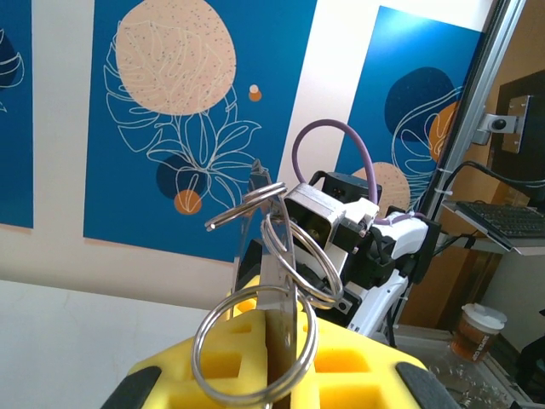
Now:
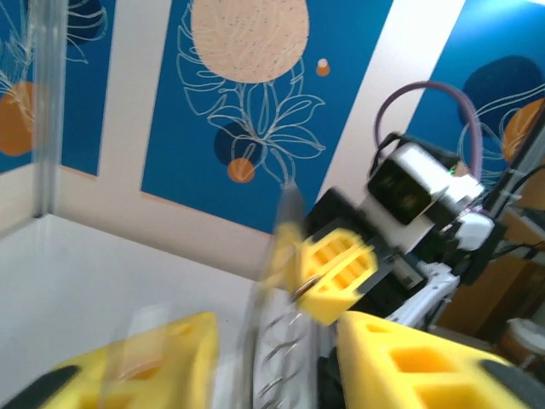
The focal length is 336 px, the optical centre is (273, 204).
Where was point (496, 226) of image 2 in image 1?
[429, 227]
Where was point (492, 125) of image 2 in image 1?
[418, 131]
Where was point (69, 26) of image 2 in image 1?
out of view
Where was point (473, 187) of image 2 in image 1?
moved
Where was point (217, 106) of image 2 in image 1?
[155, 141]
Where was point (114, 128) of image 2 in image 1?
[46, 175]
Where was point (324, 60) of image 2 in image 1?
[254, 86]
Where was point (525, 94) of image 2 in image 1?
[440, 99]
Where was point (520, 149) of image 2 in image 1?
[445, 149]
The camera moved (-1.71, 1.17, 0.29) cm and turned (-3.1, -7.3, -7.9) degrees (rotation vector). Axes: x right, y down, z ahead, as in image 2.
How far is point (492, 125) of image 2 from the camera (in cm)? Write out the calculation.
In image 1: (418, 131)
Lens distortion: small
Without the rotation = (418, 131) rotated by (3.1, 7.3, 7.9) degrees = (485, 132)
Disparity in x = 485 − 492 = -7 px, too small to triangulate
Estimated depth ≈ 68.3 cm
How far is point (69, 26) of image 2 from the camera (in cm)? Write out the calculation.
In image 1: out of view, so can't triangulate
Estimated depth ≈ 70.8 cm
